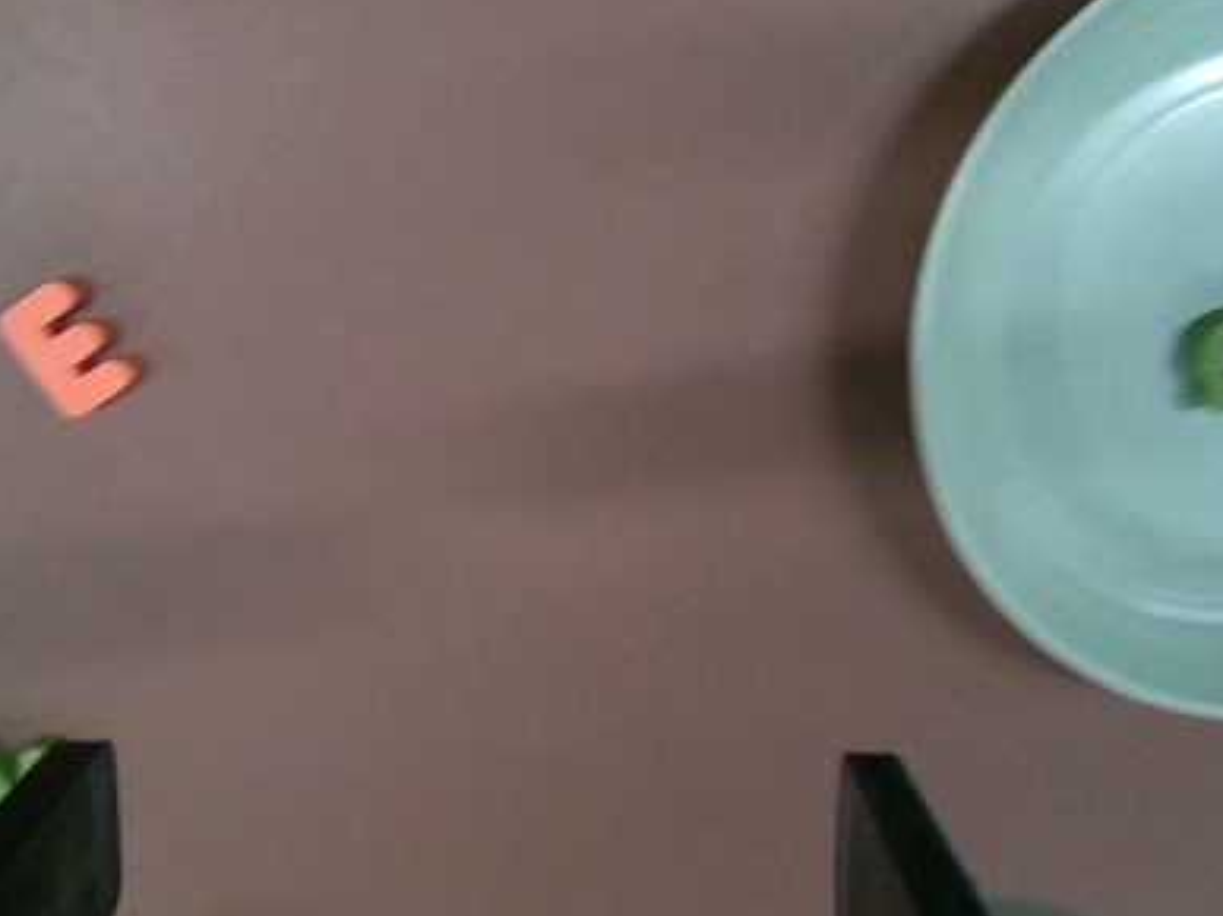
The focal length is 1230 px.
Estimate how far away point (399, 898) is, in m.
0.343
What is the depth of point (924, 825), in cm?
12.9
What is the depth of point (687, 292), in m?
0.308
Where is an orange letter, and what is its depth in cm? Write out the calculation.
Position in the image: (58, 352)
Opposite edges: (27, 293), (107, 403)
Size in the image = √((107 − 27)² + (403 − 293)²) = 136 px
Physical size ≈ 3.3 cm
Depth = focal length × physical size / size in the image = 1230 × 3.3 / 136 = 29.8 cm
